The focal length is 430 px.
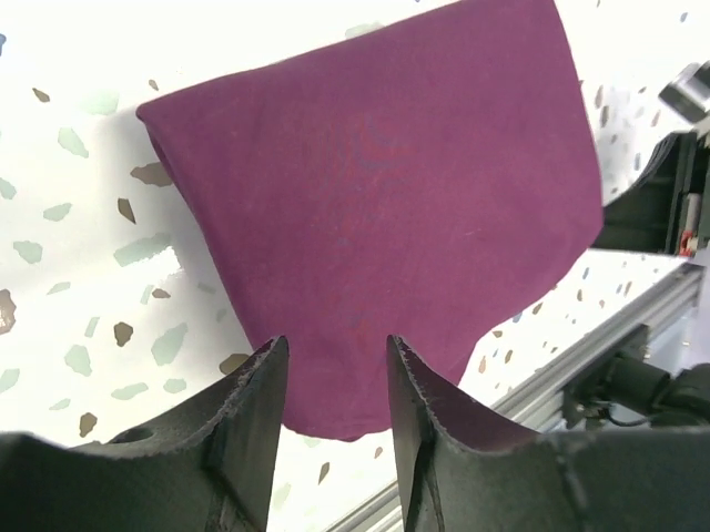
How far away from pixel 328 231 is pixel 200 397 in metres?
0.127

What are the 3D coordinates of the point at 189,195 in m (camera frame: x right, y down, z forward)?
(-0.069, -0.030, 0.173)

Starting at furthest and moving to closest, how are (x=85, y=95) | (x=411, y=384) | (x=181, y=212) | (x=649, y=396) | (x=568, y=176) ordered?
(x=649, y=396), (x=568, y=176), (x=181, y=212), (x=85, y=95), (x=411, y=384)

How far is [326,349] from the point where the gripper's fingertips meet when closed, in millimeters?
75

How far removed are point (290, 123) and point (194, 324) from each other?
11.7cm

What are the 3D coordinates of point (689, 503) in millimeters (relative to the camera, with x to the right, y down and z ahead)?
(24, 17, 31)

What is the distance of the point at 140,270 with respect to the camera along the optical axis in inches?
8.18

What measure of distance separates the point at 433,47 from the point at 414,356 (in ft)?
0.609

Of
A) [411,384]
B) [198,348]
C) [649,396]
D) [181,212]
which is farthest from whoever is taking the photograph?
[649,396]

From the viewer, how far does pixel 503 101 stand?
26.3 cm

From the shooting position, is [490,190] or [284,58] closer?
[284,58]

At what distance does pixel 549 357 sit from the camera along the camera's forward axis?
0.481 m

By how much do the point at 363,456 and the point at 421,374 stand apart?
26.3 cm

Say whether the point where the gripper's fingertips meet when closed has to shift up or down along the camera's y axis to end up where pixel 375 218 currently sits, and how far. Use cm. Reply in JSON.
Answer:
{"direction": "up", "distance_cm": 5.1}

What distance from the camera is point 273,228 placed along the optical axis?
7.57 inches

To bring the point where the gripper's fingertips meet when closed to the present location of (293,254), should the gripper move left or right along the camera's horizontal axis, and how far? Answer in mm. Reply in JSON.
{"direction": "left", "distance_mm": 24}

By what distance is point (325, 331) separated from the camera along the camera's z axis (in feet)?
0.719

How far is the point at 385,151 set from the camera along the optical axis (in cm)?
22.0

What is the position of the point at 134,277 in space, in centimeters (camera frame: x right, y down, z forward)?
(-11.0, 0.4, 20.7)

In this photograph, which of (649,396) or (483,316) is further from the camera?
(649,396)

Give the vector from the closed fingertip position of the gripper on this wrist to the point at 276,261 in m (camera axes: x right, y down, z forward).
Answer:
(-0.030, -0.028, 0.048)

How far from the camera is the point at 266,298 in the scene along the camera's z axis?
197mm

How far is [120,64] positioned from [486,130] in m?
0.193

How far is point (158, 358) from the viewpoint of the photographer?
0.733 ft

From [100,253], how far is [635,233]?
1.297 feet

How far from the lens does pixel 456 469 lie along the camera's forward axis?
5.1 cm

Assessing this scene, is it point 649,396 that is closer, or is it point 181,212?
point 181,212
